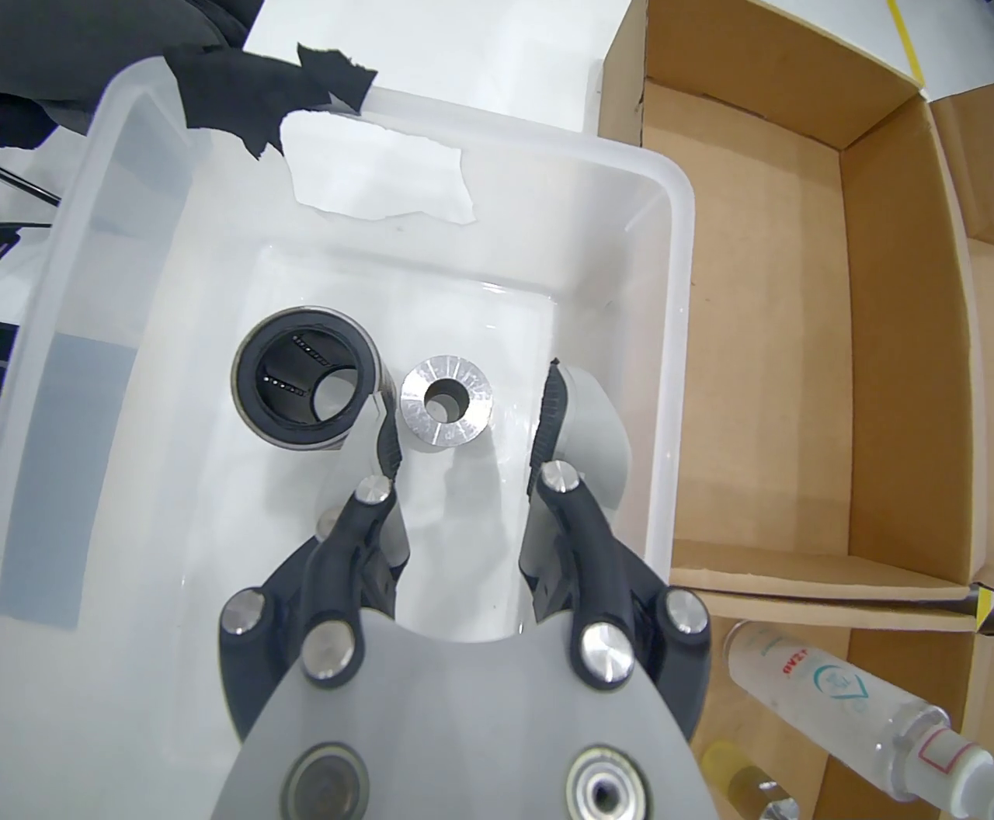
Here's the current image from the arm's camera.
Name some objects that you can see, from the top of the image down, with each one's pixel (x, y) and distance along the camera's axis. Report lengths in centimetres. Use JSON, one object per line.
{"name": "black ring bearing", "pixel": [278, 368], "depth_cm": 14.1}
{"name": "silver metal cylinder", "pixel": [446, 401], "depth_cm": 16.5}
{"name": "cardboard box", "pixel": [833, 446], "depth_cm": 23.2}
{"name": "translucent plastic bin", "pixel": [136, 498], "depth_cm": 17.5}

